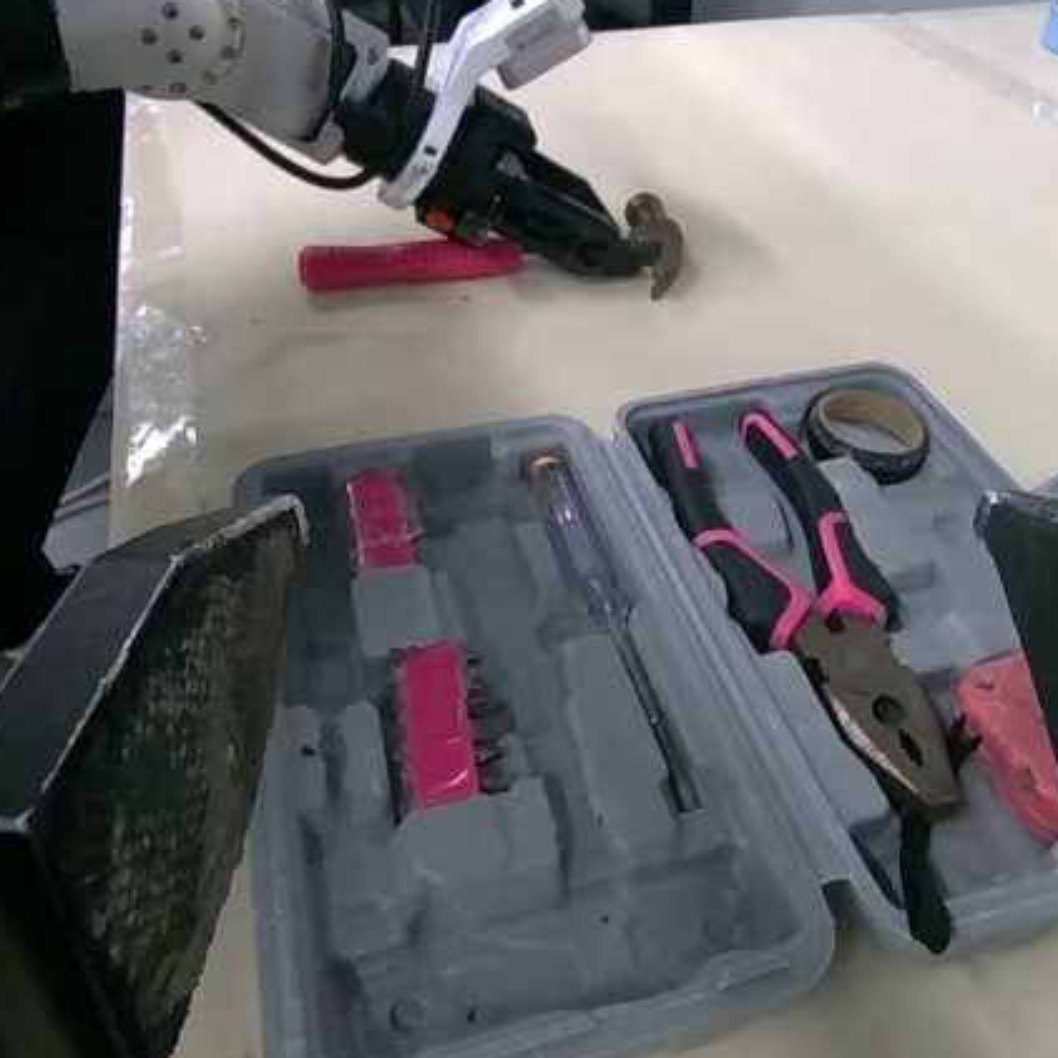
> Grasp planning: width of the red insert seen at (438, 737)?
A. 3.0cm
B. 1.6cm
B
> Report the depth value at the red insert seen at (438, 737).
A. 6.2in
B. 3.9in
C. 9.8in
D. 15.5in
C
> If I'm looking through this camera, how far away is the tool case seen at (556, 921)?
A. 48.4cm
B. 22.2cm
B
